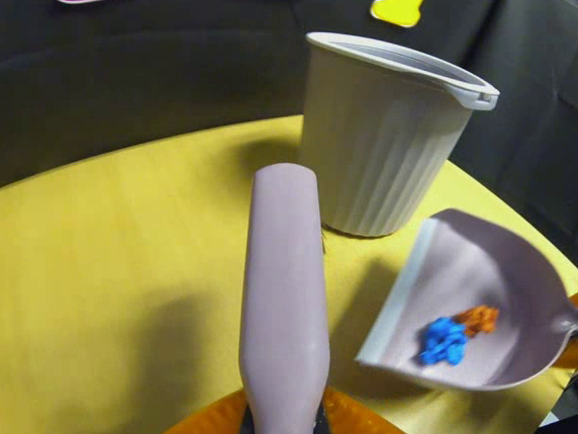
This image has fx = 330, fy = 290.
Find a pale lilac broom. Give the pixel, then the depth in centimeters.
(285, 299), 12 cm

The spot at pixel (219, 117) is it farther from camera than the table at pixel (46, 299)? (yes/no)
yes

